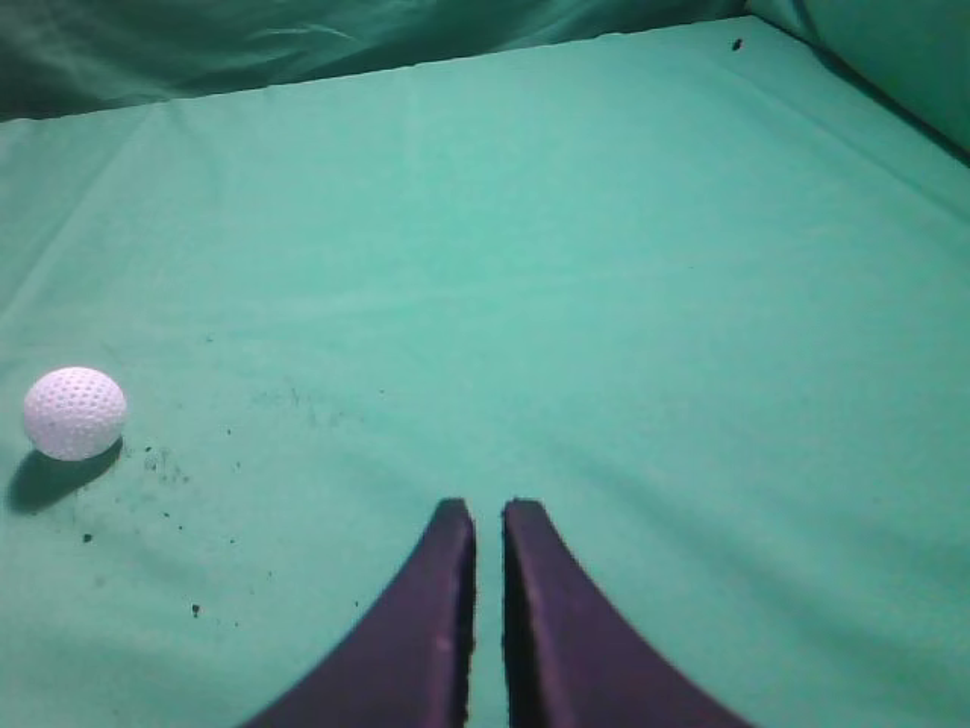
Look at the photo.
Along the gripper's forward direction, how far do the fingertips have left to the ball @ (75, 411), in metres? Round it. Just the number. 0.18
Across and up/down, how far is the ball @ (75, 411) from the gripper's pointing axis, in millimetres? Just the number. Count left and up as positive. [166, -84]
